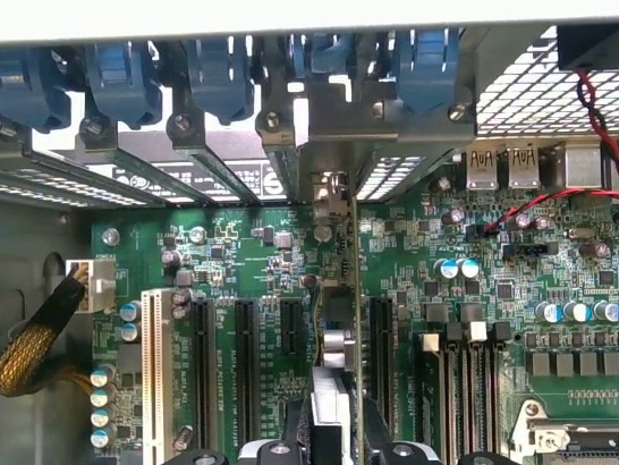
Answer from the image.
The spot at pixel (79, 67) or the motherboard @ (230, 262), which one's closer?
spot at pixel (79, 67)
Which is at less depth: the spot at pixel (217, 421) or the spot at pixel (350, 31)?
spot at pixel (350, 31)
Figure out whether the spot at pixel (262, 193) or the spot at pixel (295, 60) is nearer the camera.
spot at pixel (295, 60)
Distance of the spot at pixel (551, 337) from the lens in centimetres? Digits only.
20.5
Does the spot at pixel (153, 462) sit beyond the 8.4 centimetres mark from the camera? Yes or no?
yes
